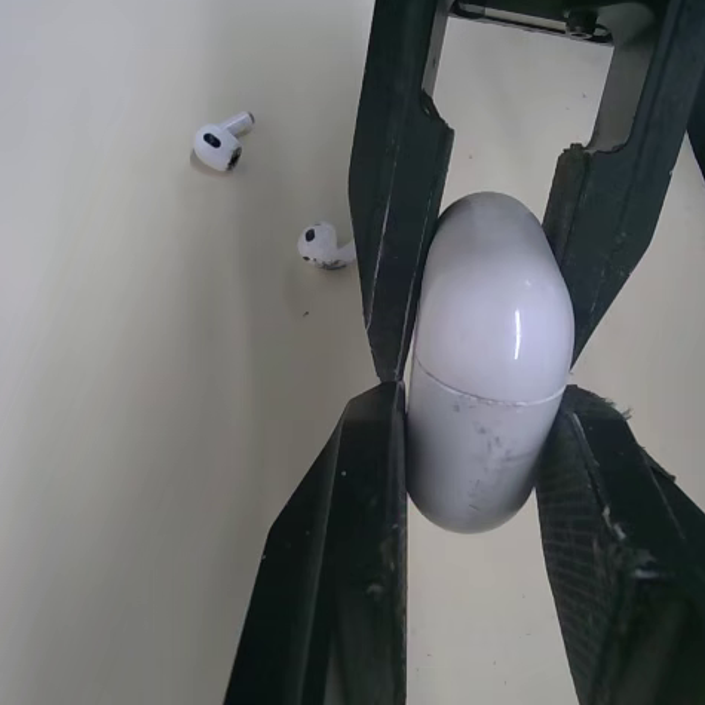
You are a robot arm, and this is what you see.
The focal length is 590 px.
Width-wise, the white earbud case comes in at two centimetres.
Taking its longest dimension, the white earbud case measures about five centimetres.
